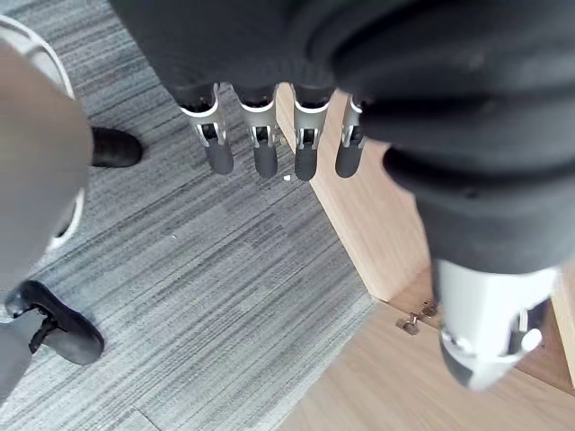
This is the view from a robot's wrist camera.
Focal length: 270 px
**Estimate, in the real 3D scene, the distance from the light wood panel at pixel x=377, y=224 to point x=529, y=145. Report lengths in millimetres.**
659 millimetres

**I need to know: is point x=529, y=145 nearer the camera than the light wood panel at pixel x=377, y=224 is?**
Yes

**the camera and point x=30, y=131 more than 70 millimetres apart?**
Yes

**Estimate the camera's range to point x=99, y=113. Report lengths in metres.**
0.481 metres

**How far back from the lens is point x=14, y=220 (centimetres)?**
11.4 centimetres

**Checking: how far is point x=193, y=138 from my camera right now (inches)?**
21.4 inches

